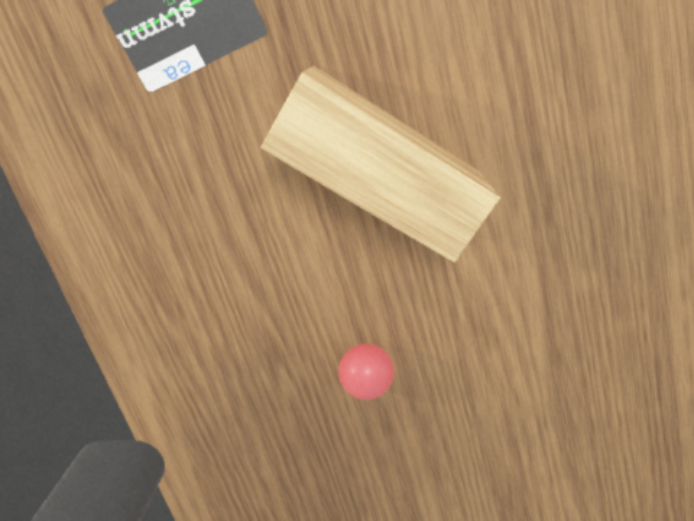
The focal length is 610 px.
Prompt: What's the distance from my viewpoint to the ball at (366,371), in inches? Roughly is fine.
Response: 17 inches.

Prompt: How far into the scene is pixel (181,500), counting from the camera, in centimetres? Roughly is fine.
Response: 51 centimetres.

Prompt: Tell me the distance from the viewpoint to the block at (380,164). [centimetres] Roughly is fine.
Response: 33 centimetres.

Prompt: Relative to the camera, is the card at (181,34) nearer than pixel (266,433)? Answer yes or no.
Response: Yes.

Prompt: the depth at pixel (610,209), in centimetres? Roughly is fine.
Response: 41 centimetres.

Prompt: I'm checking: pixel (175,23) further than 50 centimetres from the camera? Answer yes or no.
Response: No.

